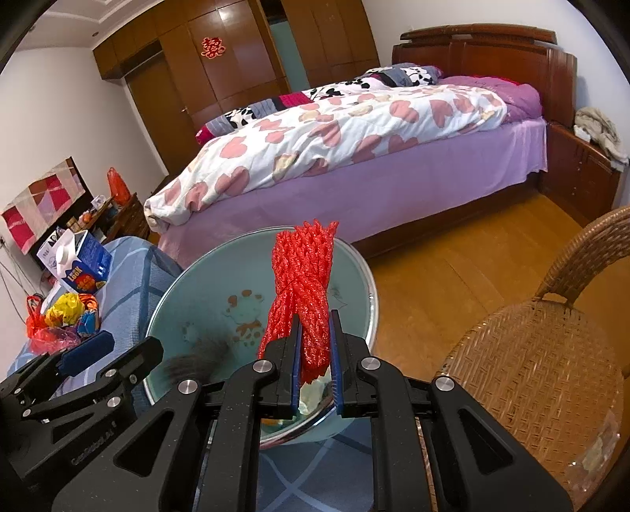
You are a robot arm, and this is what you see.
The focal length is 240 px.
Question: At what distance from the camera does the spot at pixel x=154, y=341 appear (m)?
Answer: 0.122

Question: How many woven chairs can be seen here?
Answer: One woven chair can be seen.

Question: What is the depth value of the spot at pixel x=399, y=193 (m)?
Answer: 0.792

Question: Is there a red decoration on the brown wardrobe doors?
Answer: Yes, a red decoration is on the wardrobe.

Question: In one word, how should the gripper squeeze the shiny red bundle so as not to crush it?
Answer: Gently

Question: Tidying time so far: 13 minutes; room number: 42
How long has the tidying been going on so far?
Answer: 13 minutes

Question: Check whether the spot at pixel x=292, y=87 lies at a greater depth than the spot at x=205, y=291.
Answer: Yes.

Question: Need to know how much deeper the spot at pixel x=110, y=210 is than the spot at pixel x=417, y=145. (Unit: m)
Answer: 0.770

